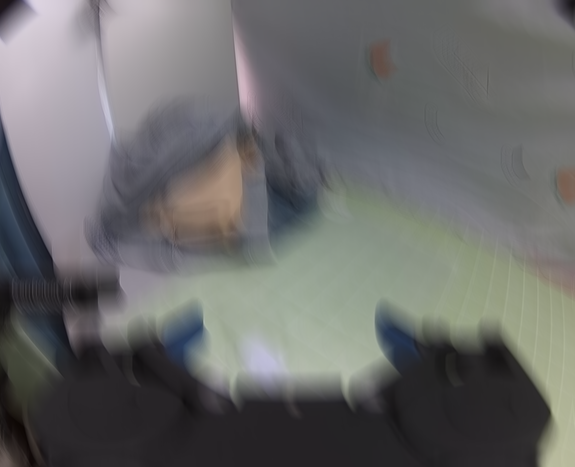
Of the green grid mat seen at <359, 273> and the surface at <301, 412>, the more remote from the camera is the green grid mat seen at <359, 273>.
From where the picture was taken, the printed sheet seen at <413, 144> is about 539 millimetres away.
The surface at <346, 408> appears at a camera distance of 50 millimetres.
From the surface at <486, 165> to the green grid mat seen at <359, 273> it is 365 millimetres.
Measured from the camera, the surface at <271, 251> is 475 millimetres away.
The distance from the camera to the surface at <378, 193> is 630 millimetres.
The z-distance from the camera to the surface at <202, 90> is 610 millimetres.
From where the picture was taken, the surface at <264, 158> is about 589 millimetres away.
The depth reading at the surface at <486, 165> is 432 millimetres.
